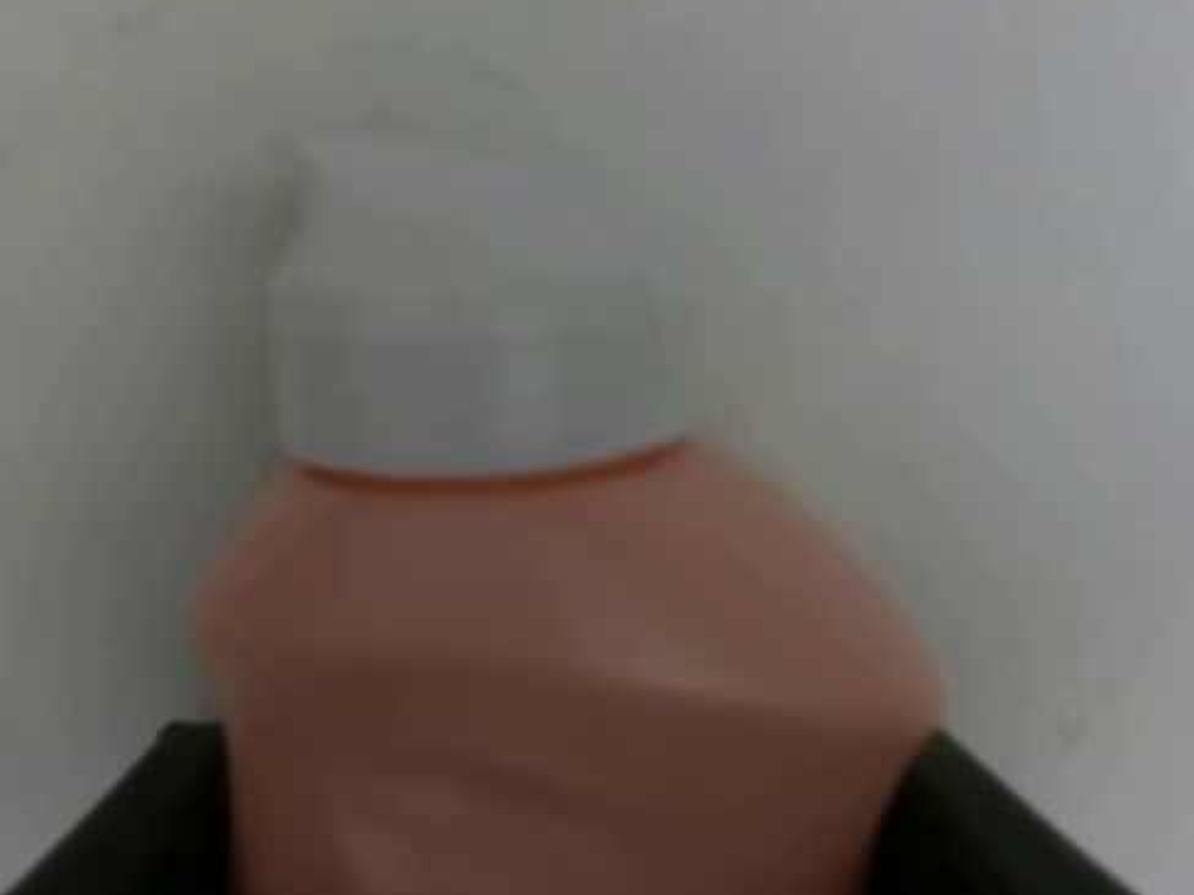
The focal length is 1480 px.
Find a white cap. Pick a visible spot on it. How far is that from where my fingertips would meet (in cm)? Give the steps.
Where the fingertips would meet: pixel (542, 771), depth ≈ 12.4 cm
White cap: pixel (466, 331), depth ≈ 11.4 cm
Forward = object depth − fingertip depth = 11.4 − 12.4 = -1.0 cm
Right of the fingertips ≈ -0.6 cm
Down from the fingertips ≈ -3.6 cm
Straight-line distance = √(forward² + right² + down²) = √((-1.0)² + (-0.6)² + (-3.6)²) = 3.8 cm
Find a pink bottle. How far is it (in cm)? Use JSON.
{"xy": [554, 725], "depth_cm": 10.0}
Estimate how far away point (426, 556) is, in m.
0.106
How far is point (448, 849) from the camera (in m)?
0.100
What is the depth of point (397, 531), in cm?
10.8
